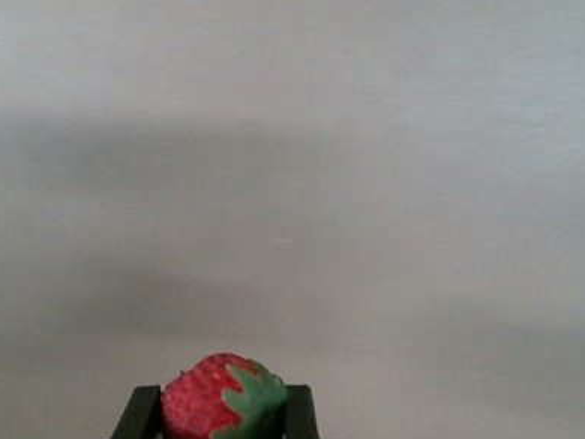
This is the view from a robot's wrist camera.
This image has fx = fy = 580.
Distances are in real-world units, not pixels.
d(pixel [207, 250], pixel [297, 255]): 4.5 centimeters.
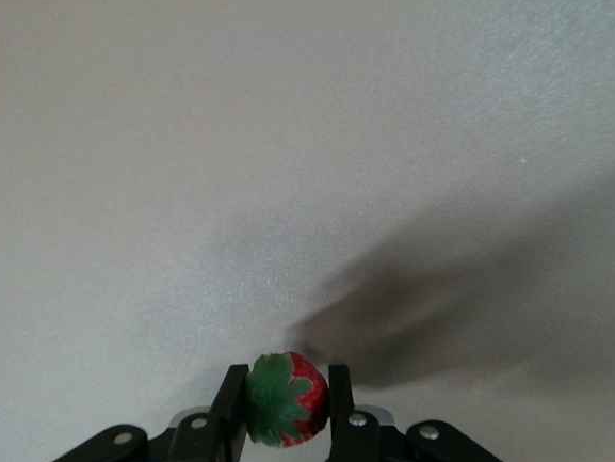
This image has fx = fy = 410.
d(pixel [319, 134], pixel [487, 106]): 6.0 centimeters.
